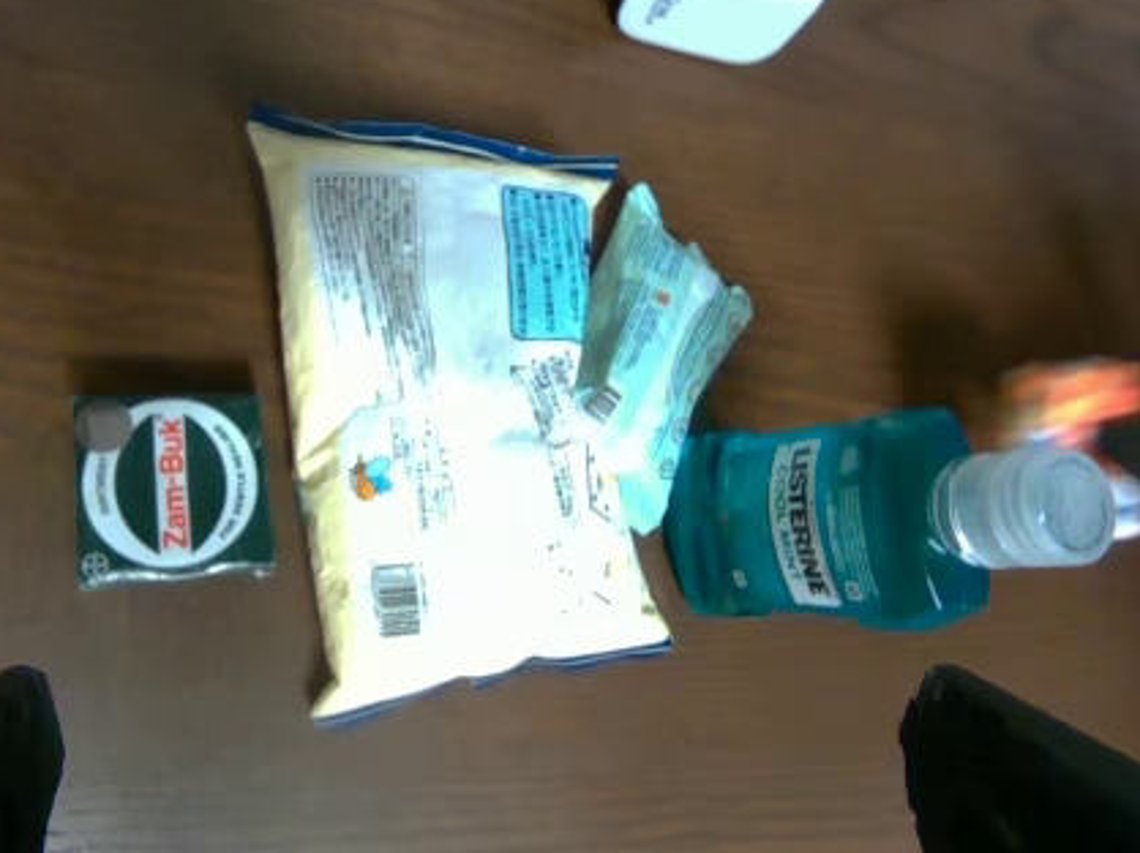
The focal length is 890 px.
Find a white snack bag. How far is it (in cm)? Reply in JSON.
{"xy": [462, 516], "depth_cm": 30.6}
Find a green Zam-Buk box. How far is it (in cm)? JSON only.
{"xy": [173, 448], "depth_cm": 29.3}
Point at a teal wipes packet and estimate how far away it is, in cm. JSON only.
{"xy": [669, 314], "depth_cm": 36.0}
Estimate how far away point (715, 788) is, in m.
0.371
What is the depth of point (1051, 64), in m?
0.526
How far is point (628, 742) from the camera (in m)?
0.360
